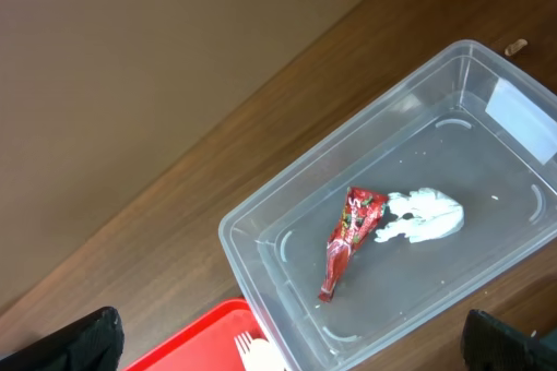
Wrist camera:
If someone crossed the white tissue over to the gripper's opposite side, would it move right or left as seen by the camera? -> left
Compared with the spot now at the image centre, does the white tissue slip out of the picture earlier or later when the camera turns right? -> later
